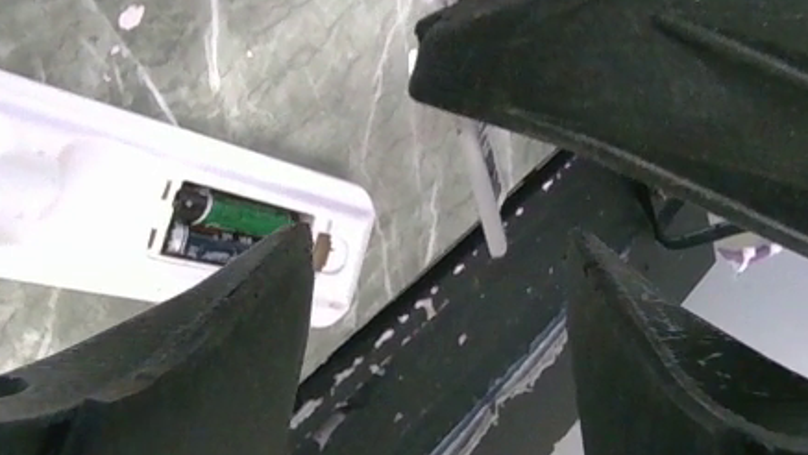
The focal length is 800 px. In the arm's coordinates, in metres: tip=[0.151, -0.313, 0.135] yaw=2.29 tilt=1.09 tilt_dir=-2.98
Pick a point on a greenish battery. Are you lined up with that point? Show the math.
Greenish battery: pixel (237, 215)
Spot straight below the gripper: (185, 202)
Offset right in the picture ≈ 0.017 m
Offset up in the picture ≈ -0.005 m
Picture right, in the arm's axes = (cos(yaw), sin(yaw)) = (cos(2.29), sin(2.29)) = (-0.659, 0.752)
Picture up, in the arm's axes = (-sin(yaw), cos(yaw)) = (-0.752, -0.659)
Move = offset right × picture right + offset up × picture up = 0.017 × (-0.659, 0.752) + (-0.005) × (-0.752, -0.659) = (-0.007, 0.016) m
Target = tip + move = (0.151, -0.313) + (-0.007, 0.016) = (0.144, -0.297) m
Length of the move = √((-0.007)² + 0.016²) = 0.017 m
Lined up (within 0.02 m)? 0.017 < 0.02, so yes
